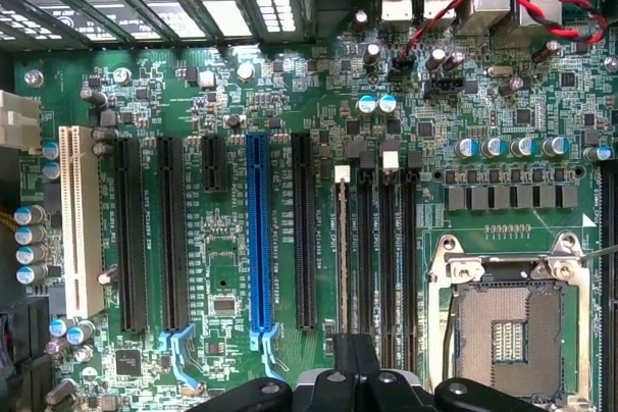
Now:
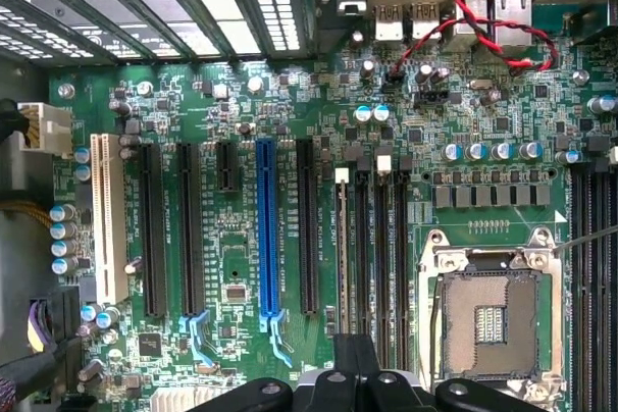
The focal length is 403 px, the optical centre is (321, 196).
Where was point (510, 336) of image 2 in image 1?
[531, 354]
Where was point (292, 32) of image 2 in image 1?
[285, 8]
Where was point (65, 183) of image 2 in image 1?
[33, 181]
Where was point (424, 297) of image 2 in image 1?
[435, 310]
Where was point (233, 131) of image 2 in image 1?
[220, 123]
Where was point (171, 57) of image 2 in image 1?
[152, 40]
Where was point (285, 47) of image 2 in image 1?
[278, 28]
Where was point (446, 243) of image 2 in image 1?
[459, 250]
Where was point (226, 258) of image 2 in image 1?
[214, 266]
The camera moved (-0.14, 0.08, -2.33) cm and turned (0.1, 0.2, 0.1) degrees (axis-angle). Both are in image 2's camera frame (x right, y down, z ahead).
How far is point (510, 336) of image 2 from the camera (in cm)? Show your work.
Same point in image 1: (531, 354)
Lens distortion: small
Corrected for the turn = (531, 354) rotated by (-0.1, -0.2, -0.1) degrees = (530, 354)
Disparity in x = 530 - 510 = 20 px
Pixels from centre = 530 - 321 = 209 px
Depth = (focal length * move right - pixels from centre * move ahead) / disparity = (403 * (-0.14) - 209 * (-2.33)) / 20 = (-56.42 - (-486.97)) / 20 = 430.55 / 20 = 21.5 cm
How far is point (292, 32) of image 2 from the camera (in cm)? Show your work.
Same point in image 1: (285, 8)
Lens distortion: small
Corrected for the turn = (285, 8) rotated by (-0.1, -0.2, -0.1) degrees = (283, 9)
Disparity in y = 9 - 32 = -23 px
Pixels from centre = 9 - 196 = -187 px
Depth = (focal length * move down - pixels from centre * move ahead) / disparity = (403 * 0.08 - (-187) * (-2.33)) / (-23) = (32.24 - 435.71) / (-23) = -403.47 / (-23) = 17.5 cm
